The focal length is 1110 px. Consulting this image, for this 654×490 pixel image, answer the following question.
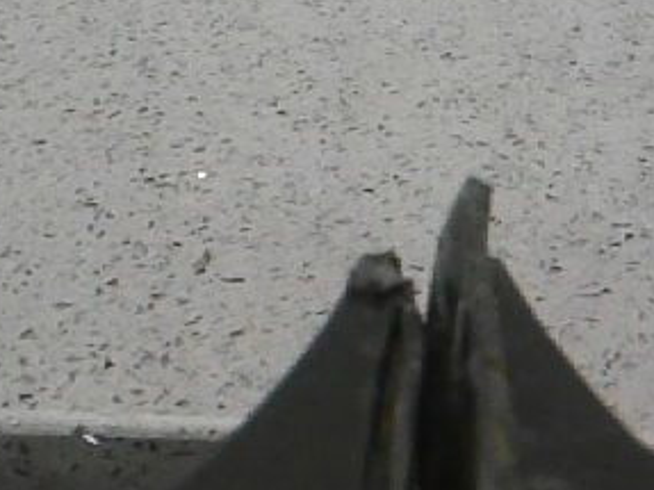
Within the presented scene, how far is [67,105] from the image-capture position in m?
0.271

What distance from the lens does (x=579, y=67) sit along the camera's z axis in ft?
0.935

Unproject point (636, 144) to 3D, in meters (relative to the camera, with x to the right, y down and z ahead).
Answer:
(0.072, -0.023, 0.256)

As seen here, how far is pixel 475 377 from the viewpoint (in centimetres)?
9.0

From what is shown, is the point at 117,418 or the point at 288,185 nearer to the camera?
the point at 117,418

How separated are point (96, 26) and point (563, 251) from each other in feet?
0.482

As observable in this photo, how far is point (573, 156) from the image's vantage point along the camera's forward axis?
0.253 meters

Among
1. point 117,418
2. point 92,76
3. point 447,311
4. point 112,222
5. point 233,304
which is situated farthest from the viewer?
point 92,76

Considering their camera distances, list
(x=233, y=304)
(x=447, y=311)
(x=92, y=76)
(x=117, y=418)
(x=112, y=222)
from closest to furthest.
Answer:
(x=447, y=311), (x=117, y=418), (x=233, y=304), (x=112, y=222), (x=92, y=76)

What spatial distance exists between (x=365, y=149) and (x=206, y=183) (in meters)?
0.037

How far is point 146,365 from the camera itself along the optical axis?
20.4cm

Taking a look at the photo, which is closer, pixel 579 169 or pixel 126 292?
pixel 126 292

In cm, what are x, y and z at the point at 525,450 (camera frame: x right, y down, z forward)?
(1.3, 1.4, 7.7)

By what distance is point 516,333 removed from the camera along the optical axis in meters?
0.096

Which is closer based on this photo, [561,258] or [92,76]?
[561,258]

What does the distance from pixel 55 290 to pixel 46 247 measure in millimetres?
14

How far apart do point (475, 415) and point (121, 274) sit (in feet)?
0.476

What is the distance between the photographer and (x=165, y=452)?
0.193 meters

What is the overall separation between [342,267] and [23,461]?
6.5cm

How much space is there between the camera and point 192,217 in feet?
0.775

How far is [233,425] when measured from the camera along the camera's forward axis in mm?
192

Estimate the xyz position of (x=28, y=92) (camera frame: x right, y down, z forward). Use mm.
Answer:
(-71, -37, 275)
